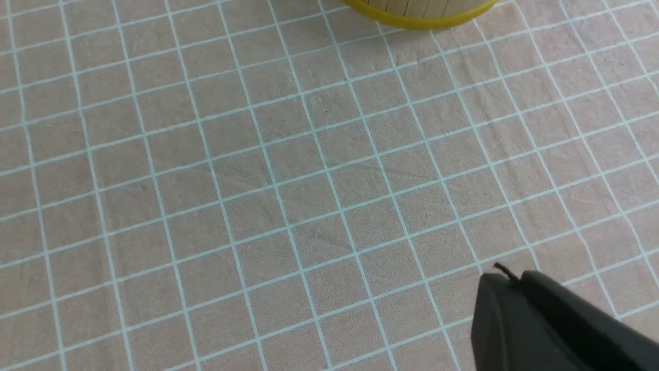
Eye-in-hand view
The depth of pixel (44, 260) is 37.3 centimeters.
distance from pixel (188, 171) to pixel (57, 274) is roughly 12.8 centimeters
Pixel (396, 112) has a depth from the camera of 44.0 centimeters.
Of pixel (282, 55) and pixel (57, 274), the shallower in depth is pixel (57, 274).
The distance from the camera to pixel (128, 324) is 36.2 centimeters.
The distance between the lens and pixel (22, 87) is 41.6 centimeters.
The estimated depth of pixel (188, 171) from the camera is 40.4 centimeters.
